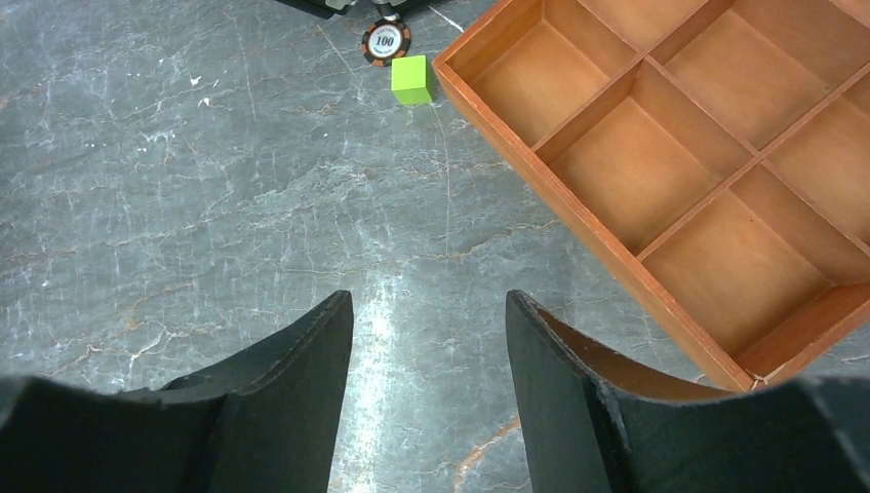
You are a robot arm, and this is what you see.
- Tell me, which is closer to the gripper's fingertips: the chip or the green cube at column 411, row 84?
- The green cube
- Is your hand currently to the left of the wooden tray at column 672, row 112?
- Yes
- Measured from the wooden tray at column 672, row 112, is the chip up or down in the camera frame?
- Up
